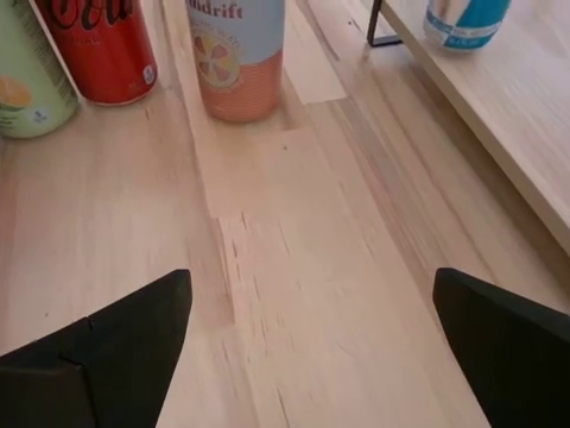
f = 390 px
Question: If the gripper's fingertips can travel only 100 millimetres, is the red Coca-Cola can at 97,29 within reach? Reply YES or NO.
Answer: NO

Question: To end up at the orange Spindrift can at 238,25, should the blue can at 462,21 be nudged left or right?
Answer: left

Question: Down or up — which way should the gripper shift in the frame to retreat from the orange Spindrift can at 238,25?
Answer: down

